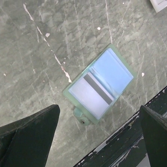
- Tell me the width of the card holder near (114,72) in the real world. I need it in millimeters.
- Around 101 mm, I'd say.
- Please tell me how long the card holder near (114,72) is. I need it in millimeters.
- About 163 mm, I think.
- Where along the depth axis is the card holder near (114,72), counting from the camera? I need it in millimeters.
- Around 335 mm.
